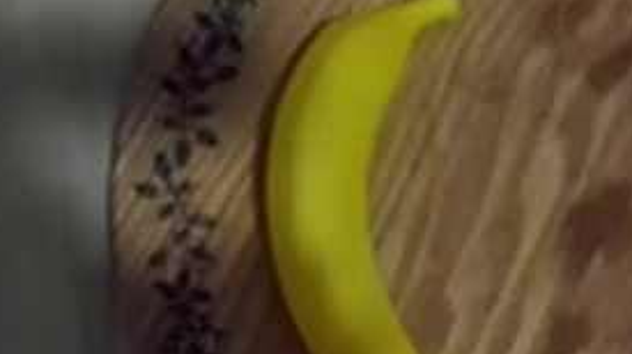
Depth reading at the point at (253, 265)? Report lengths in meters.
0.336m

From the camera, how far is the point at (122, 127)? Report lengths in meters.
0.334m

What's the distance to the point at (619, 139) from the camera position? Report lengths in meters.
0.350m

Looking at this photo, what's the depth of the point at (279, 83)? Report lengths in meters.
0.339m

